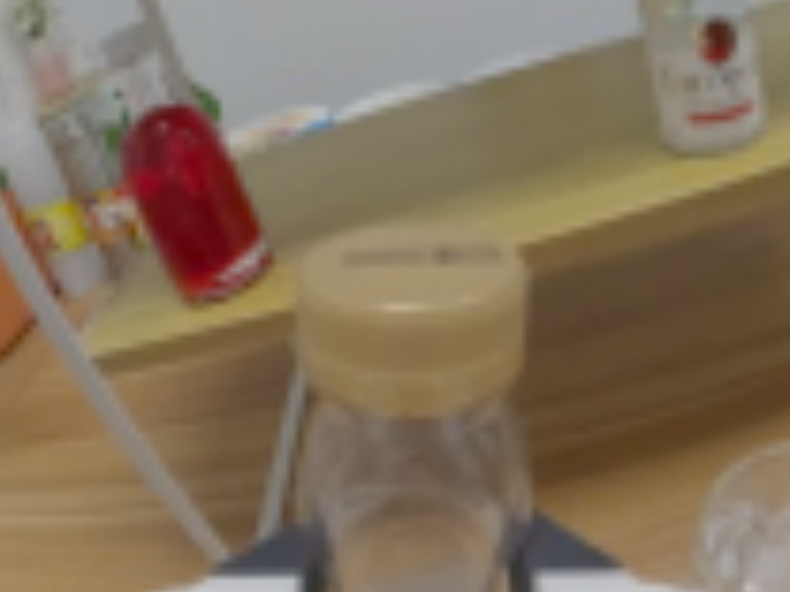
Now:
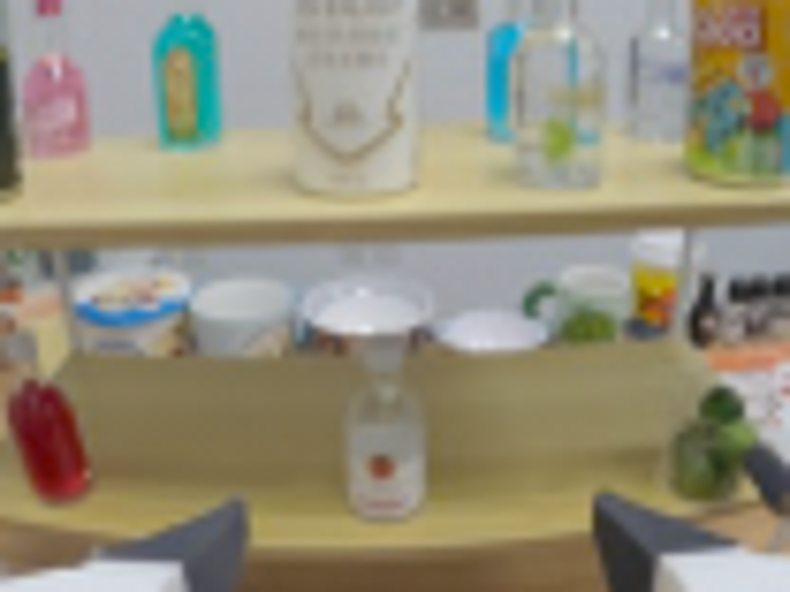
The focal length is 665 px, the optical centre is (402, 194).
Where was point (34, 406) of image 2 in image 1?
[164, 136]
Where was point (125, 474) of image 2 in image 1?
[320, 233]
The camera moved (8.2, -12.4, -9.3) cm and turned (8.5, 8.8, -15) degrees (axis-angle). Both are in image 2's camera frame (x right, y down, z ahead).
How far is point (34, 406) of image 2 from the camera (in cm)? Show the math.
Same point in image 1: (164, 136)
Lens distortion: too large to triangulate
Depth ≈ 29.1 cm
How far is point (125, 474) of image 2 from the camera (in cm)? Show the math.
Same point in image 1: (320, 233)
Lens distortion: too large to triangulate
Depth ≈ 33.5 cm
